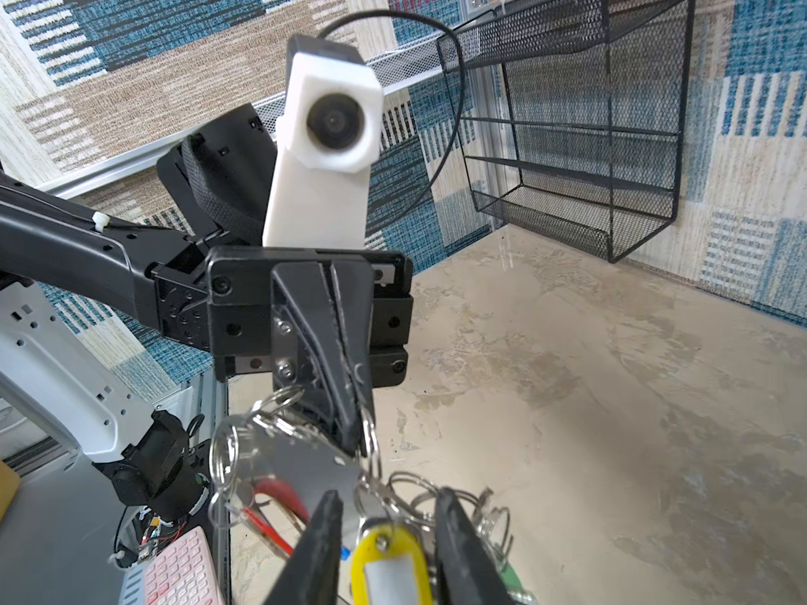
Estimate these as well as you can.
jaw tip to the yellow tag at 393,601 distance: 18 mm
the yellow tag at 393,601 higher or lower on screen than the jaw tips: lower
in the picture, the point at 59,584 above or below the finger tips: below
